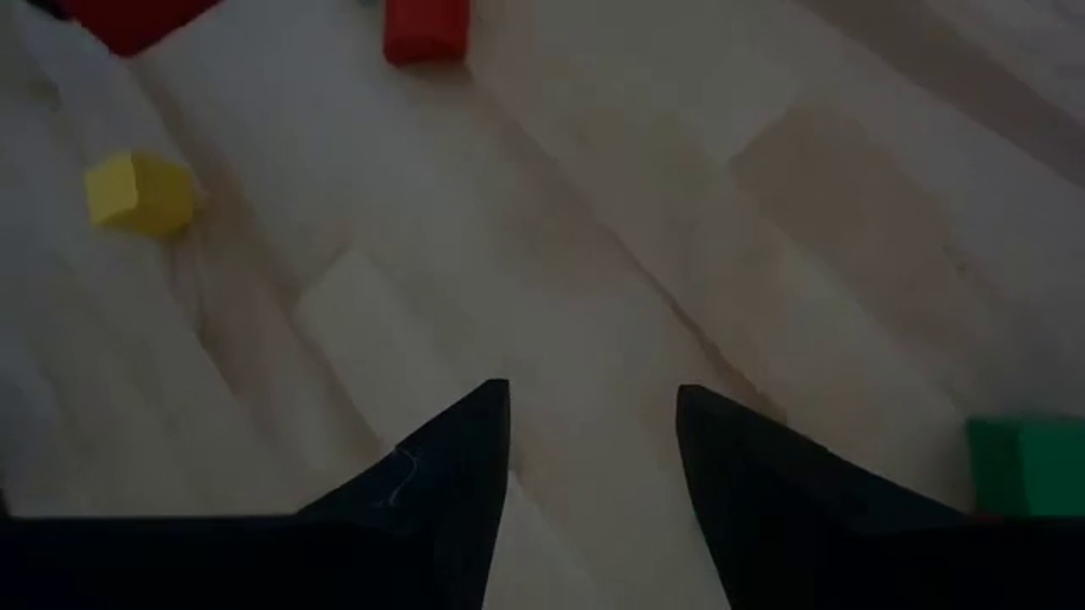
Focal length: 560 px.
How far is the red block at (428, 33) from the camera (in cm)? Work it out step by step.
Physical span ≈ 3.7 cm
Endpoints: (383, 33), (468, 33)
Apparent span = 468 - 383 = 85 px
Distance = focal length · physical span / apparent span = 560 · 3.7 / 85 = 24.4 cm
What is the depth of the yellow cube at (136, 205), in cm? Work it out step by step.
Physical span ≈ 3.9 cm
Endpoints: (131, 233), (148, 155)
Apparent span = √((148 - 131)² + (233 - 155)²) = 80 px
Distance = focal length · physical span / apparent span = 560 · 3.9 / 80 = 27.3 cm
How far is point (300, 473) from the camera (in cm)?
24.8
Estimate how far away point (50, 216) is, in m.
0.311
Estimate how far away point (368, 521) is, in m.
0.057
